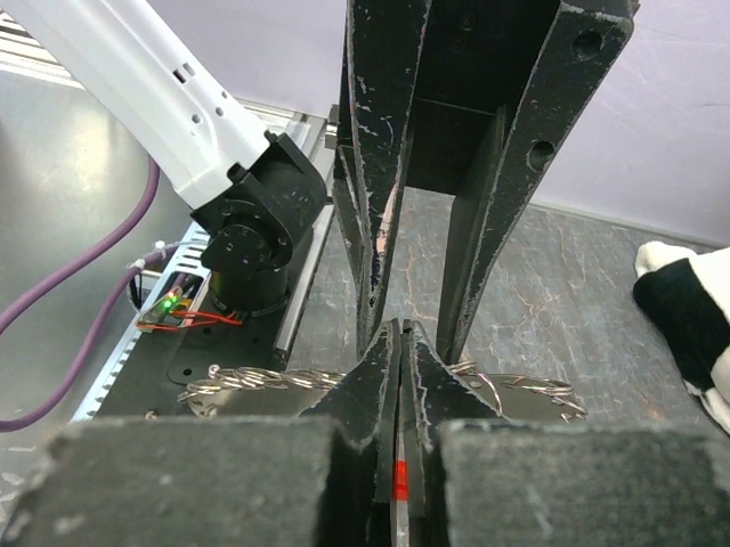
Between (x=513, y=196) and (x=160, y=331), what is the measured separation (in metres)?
0.34

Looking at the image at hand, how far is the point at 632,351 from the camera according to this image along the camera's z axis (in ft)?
1.54

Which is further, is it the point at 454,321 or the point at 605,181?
the point at 605,181

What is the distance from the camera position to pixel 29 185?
1.654ft

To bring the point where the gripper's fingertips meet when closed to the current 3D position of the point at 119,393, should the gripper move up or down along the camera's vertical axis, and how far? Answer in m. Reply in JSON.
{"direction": "down", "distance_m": 0.071}

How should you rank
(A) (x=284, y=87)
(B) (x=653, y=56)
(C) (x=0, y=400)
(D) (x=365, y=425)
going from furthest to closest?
(A) (x=284, y=87) → (B) (x=653, y=56) → (C) (x=0, y=400) → (D) (x=365, y=425)

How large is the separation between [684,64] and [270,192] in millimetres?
500

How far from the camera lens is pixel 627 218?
2.251 feet

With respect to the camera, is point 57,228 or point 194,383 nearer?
point 194,383

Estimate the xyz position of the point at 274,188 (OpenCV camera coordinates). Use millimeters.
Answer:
(-60, -58, 340)

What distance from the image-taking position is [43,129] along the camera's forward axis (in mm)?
563

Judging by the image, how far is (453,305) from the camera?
164 mm

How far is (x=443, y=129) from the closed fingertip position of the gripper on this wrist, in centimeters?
7.3

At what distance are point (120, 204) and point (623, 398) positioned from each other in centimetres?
51.4

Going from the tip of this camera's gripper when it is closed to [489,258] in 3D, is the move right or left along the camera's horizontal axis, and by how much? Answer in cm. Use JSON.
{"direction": "right", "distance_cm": 2.9}

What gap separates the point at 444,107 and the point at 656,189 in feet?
2.01

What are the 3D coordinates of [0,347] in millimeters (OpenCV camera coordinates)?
(-270, 55, 389)

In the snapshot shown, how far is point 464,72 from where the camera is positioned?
0.15 meters

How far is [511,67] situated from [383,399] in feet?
0.36

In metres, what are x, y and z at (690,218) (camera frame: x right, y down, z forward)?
(0.467, -0.080, 0.666)

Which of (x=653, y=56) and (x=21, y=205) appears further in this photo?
(x=653, y=56)

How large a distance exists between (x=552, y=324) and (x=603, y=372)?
65 millimetres

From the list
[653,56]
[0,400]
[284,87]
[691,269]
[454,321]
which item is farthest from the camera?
[284,87]

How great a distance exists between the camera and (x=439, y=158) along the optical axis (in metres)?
0.18

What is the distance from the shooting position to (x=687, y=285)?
17.41 inches

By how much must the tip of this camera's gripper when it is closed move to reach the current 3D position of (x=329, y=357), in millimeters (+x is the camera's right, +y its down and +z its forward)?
(-41, 54, 273)

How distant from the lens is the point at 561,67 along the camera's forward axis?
0.13 metres
